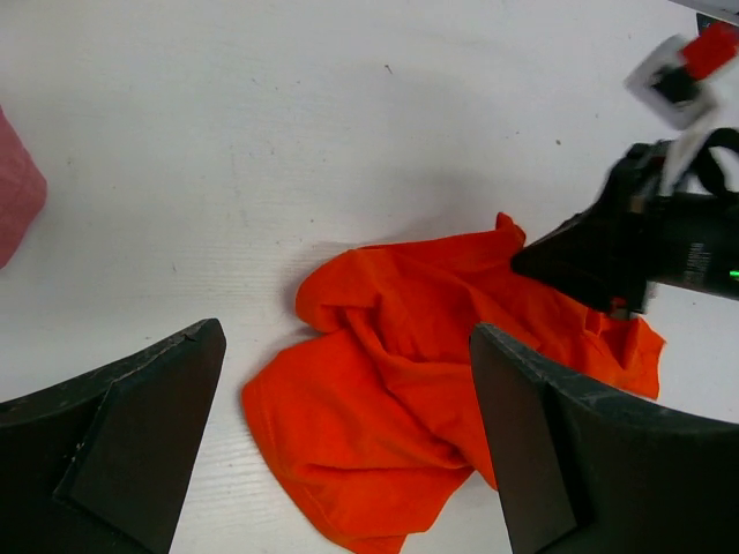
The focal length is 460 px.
If the fabric @ (21, 181) were nudged toward the picture's centre line, which way would it travel, left or right?
right
Sliding the camera sideways to get the fabric @ (21, 181) out of the shot quickest, which way should it move, left or right?
right
